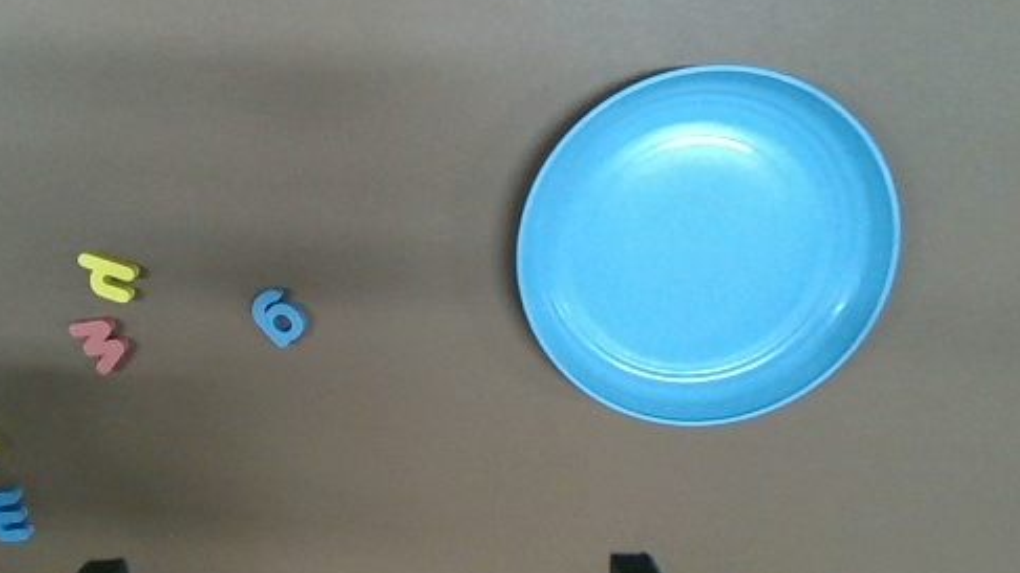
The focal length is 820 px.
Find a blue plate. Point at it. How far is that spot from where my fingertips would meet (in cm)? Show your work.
Where the fingertips would meet: at (372, 567), depth ~ 16.4 cm
Blue plate: at (708, 248), depth ~ 44.3 cm
Forward = object depth - fingertip depth = 44.3 - 16.4 = 27.9 cm
Right of the fingertips ~ 16.5 cm
Down from the fingertips ~ -7.2 cm
Straight-line distance = sqrt(forward**2 + right**2 + down**2) = sqrt(27.9**2 + 16.5**2 + (-7.2)**2) = 33.2 cm
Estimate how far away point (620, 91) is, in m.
0.427
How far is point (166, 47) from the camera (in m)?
0.436
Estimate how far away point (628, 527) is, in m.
0.503
